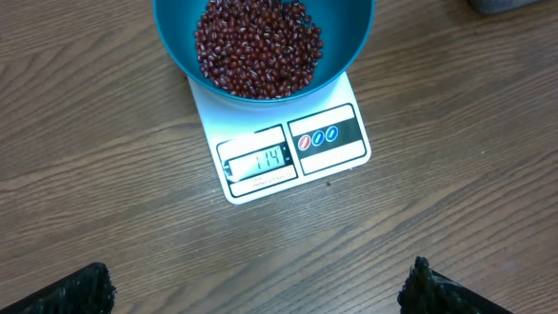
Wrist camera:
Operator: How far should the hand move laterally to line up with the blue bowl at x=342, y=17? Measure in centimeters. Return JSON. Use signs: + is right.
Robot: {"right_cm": 7.1}
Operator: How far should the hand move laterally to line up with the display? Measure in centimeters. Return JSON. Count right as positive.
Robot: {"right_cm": -0.4}
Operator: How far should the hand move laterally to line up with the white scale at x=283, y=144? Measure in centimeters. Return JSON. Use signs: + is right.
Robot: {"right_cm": 1.9}
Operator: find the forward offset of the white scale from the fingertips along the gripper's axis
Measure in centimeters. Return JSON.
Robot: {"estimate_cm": 21.4}
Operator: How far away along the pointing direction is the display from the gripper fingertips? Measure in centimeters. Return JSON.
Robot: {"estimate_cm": 20.6}
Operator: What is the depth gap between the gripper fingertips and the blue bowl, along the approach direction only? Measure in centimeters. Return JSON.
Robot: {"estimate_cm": 23.8}
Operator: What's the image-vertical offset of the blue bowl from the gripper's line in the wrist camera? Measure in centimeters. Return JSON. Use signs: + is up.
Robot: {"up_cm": 7.6}
